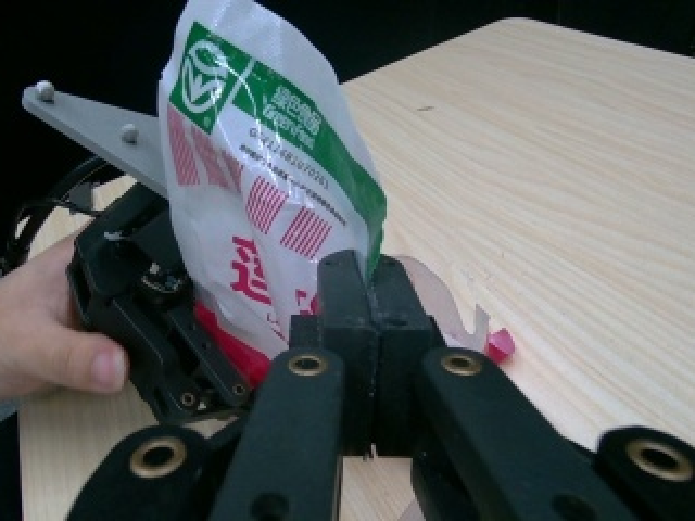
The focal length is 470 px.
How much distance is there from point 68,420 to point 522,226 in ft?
0.971

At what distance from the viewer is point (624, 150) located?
1.172 ft

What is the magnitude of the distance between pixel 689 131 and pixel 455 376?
39.3 cm

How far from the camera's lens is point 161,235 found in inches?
7.20

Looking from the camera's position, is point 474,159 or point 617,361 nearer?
point 617,361

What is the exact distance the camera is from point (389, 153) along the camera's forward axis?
397 mm

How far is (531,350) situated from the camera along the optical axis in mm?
247

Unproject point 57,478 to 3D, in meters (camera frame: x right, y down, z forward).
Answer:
(-0.146, 0.110, 0.227)

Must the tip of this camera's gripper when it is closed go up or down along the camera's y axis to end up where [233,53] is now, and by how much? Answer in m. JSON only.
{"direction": "up", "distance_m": 0.051}

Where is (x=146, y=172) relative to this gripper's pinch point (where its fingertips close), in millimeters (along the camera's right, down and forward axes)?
(-69, -36, 42)

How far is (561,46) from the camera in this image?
49.9 centimetres

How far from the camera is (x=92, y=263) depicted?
0.180m

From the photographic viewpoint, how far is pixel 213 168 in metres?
0.110

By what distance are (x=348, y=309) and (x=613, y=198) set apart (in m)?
0.300

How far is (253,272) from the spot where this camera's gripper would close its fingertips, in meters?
0.030

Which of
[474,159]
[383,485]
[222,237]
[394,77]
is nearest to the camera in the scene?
[222,237]

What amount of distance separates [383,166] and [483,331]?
0.178 meters

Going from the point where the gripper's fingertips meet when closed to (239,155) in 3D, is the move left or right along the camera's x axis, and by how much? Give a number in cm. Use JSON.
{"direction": "left", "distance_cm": 2.4}

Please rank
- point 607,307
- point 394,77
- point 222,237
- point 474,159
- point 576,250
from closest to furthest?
point 222,237 → point 607,307 → point 576,250 → point 474,159 → point 394,77

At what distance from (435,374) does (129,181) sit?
42.2cm

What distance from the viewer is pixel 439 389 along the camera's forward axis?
0.067 meters

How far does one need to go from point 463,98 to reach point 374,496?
0.362 meters

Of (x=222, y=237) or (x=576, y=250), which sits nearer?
(x=222, y=237)

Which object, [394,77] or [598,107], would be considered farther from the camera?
[394,77]

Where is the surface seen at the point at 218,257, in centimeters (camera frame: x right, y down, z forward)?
(-3.6, -0.1, 12.9)

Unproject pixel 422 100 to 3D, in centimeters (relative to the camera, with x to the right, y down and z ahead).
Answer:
(7.1, -15.2, 45.5)

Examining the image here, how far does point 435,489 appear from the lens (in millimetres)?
74
